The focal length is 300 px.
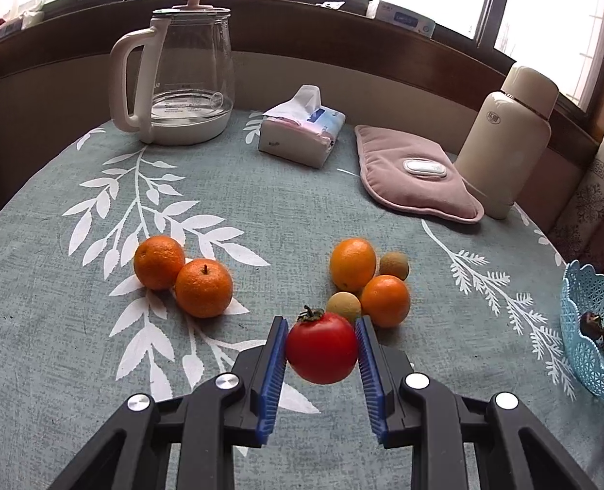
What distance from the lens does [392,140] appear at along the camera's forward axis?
418 millimetres

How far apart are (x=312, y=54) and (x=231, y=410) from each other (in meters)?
0.582

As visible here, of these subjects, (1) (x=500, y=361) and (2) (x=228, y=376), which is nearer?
(2) (x=228, y=376)

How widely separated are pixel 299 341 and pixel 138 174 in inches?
11.09

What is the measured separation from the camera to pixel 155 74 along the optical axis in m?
0.295

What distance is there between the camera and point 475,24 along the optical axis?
0.521m

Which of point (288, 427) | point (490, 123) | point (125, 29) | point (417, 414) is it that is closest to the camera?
point (417, 414)

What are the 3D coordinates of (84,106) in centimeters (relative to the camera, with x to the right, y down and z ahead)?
(-48.3, -30.3, 47.2)

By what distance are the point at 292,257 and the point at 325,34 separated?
1.501 ft

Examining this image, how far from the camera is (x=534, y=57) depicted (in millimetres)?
541

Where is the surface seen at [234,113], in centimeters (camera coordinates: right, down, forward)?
(-12.2, -23.2, 48.3)

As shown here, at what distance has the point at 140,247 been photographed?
190mm

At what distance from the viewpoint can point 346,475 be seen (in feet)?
0.426

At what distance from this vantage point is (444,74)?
504 millimetres

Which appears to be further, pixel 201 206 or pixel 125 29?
pixel 125 29

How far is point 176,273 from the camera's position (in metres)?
0.191

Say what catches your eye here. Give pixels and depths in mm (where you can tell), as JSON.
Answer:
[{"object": "round table", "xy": [58, 340]}, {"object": "basket", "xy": [581, 277]}, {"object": "tissue pack", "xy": [300, 132], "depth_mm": 356}, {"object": "large red tomato", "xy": [322, 350], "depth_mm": 107}, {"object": "cream thermos", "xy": [510, 137], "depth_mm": 330}, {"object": "glass kettle", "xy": [179, 73]}]

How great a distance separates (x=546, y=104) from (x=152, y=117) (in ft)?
1.834
